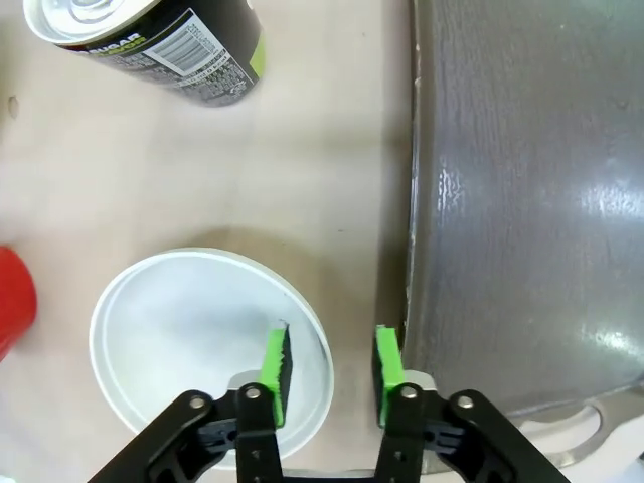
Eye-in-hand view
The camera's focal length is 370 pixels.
Q1. depth from camera for the bowl at (192, 322)
Report lengths in cm. Tell me briefly.
A1. It's about 18.8 centimeters away.

Q2. Along the viewing direction, how far away is the tabletop at (202, 171) in cm? Tell me briefly.
A2. About 17.2 centimeters from the camera.

Q3. how far the can at (172, 45) from the bowl at (192, 322)
Report lengths in cm. Tell me briefly.
A3. I'd say 14.7 centimeters.

Q4. What's the depth to the can at (172, 45) in cm? Tell me briefly.
A4. It's roughly 7.7 centimeters from the lens.

Q5. How far is the point at (178, 40) from where the picture was taken in cm? Tell me briefly.
A5. I'd say 7.7 centimeters.

